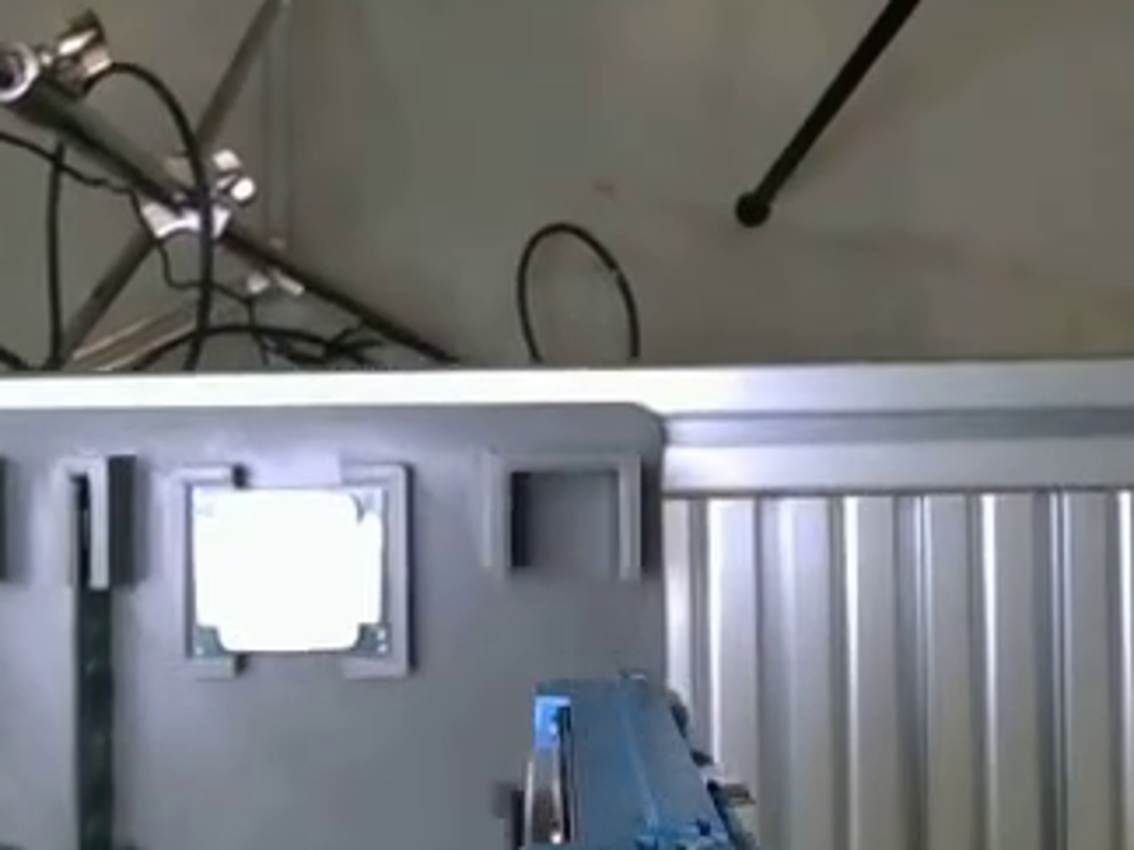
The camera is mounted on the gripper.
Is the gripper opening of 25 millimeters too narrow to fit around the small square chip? yes
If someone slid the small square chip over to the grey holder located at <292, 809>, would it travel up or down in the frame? down
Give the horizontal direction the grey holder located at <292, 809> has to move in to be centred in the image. right
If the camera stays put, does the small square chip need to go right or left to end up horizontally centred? right
